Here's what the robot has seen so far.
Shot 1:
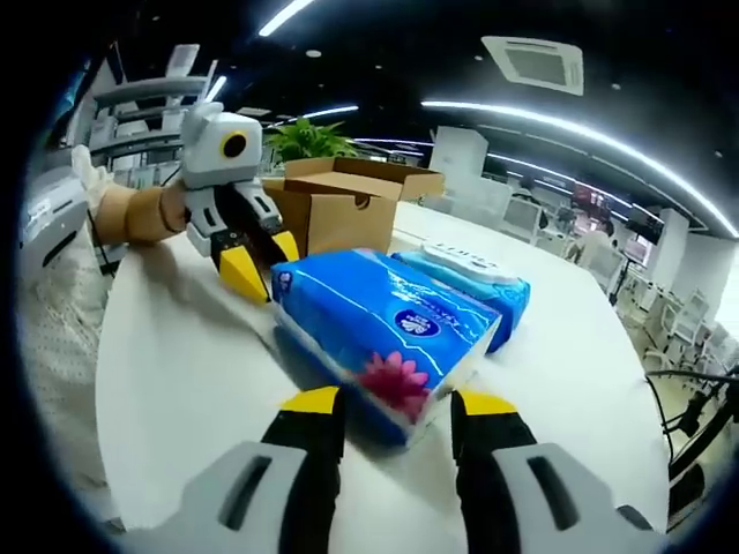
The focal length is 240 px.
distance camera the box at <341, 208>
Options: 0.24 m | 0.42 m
0.24 m
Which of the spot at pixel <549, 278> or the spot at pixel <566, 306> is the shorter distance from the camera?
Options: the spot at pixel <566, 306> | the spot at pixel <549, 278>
the spot at pixel <566, 306>
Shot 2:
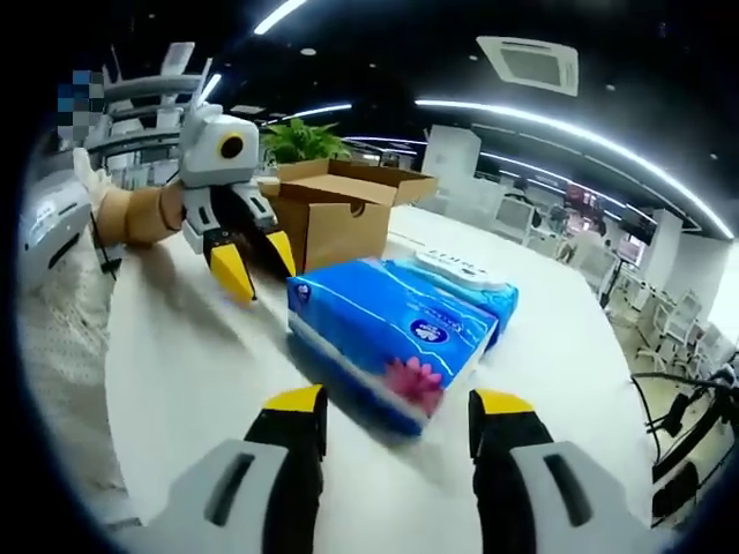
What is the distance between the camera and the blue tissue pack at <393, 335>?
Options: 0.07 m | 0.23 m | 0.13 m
0.13 m
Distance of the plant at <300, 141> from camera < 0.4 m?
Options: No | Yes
No
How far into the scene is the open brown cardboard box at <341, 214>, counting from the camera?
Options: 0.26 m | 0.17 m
0.26 m
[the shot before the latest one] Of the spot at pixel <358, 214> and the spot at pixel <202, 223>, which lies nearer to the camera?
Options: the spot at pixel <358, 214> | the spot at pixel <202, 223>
the spot at pixel <202, 223>
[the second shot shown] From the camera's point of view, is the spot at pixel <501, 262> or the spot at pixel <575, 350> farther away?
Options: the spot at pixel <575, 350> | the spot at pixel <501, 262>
the spot at pixel <501, 262>
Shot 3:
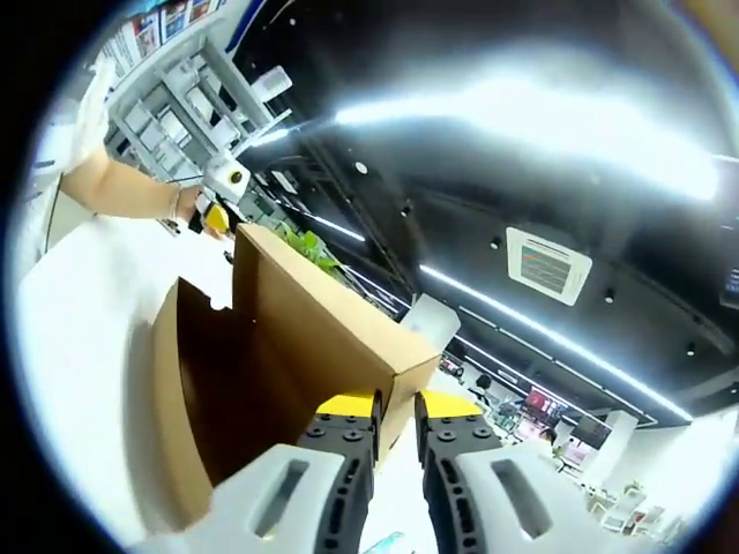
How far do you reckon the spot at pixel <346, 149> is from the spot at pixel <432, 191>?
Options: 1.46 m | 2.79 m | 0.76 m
1.46 m
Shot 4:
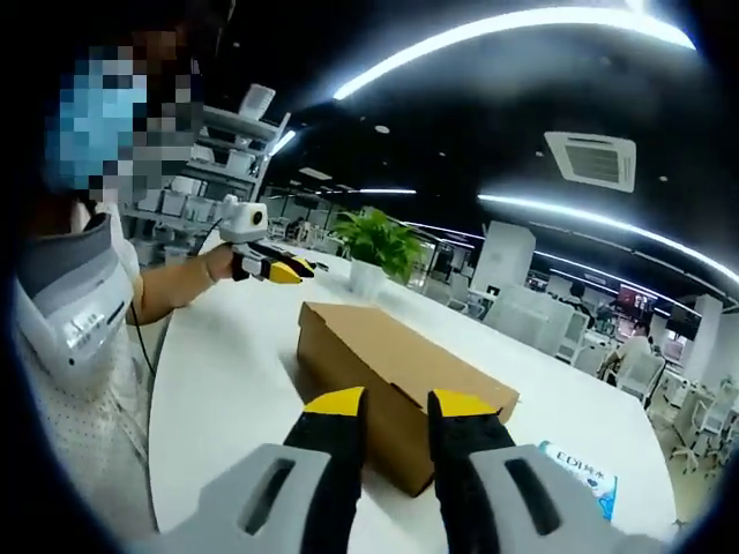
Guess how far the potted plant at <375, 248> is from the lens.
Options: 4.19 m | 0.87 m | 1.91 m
0.87 m
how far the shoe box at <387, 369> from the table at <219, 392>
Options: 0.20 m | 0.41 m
0.20 m
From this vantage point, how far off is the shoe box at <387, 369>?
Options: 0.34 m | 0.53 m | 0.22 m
0.22 m
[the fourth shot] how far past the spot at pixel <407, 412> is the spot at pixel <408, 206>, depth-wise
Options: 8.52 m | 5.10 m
5.10 m
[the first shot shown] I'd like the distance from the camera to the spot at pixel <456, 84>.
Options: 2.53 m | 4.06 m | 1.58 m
2.53 m
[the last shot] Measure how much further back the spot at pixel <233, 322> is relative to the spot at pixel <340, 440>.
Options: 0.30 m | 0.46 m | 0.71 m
0.30 m
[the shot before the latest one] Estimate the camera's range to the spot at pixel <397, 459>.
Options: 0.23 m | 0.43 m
0.43 m
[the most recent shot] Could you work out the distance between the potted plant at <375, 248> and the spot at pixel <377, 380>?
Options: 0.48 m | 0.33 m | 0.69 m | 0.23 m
0.69 m
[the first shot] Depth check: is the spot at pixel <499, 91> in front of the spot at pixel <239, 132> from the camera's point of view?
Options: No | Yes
No
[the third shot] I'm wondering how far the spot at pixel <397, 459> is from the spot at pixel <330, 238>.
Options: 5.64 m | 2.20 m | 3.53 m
5.64 m
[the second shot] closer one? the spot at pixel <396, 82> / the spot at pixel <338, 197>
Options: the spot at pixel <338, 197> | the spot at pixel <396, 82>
the spot at pixel <338, 197>
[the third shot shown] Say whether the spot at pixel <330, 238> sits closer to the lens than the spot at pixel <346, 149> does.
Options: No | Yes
No
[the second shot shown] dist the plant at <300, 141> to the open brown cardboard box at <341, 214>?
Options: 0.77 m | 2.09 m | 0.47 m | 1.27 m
0.77 m
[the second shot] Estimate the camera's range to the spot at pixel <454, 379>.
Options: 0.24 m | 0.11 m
0.11 m
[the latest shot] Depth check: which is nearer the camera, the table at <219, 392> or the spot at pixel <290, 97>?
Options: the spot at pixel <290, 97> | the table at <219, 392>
the table at <219, 392>
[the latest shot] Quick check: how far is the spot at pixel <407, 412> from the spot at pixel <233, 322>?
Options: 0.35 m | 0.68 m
0.35 m
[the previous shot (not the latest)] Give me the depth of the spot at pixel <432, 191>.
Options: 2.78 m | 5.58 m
2.78 m
